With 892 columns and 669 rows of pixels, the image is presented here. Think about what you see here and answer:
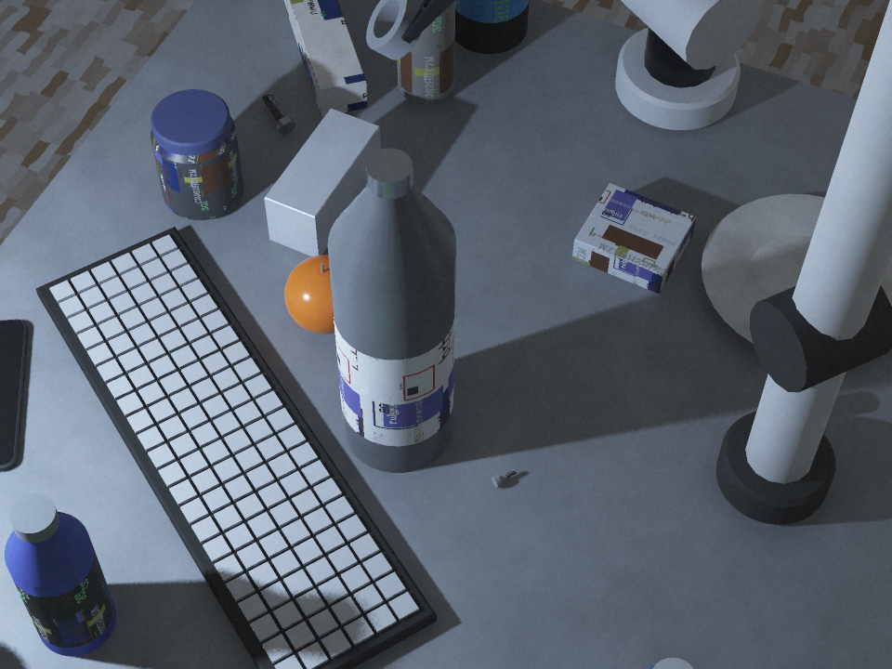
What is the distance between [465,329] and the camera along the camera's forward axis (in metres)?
1.32

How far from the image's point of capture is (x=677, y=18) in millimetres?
1358

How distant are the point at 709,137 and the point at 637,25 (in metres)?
1.08

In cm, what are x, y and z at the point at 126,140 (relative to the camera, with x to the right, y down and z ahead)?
(-29.3, -17.8, 144.7)

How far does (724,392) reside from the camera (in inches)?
50.73

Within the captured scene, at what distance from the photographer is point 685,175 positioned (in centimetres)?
142.7

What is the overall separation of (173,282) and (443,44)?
0.33 m

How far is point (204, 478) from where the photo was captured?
1.22 meters

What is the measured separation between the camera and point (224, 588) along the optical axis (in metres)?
1.17

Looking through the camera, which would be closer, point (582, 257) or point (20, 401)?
point (20, 401)

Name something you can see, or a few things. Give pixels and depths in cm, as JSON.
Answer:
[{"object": "keyboard", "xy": [234, 462], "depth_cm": 122.7}, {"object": "bolt", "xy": [279, 115], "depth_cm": 145.0}]

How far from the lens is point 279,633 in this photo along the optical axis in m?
1.15

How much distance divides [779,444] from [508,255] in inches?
12.68

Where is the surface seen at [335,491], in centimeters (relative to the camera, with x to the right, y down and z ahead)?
(-8.5, 12.1, 121.2)

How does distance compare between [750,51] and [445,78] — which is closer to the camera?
[445,78]

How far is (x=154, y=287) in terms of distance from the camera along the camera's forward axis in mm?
1330

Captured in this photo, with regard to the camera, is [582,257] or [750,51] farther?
[750,51]

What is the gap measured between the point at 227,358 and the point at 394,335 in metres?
0.24
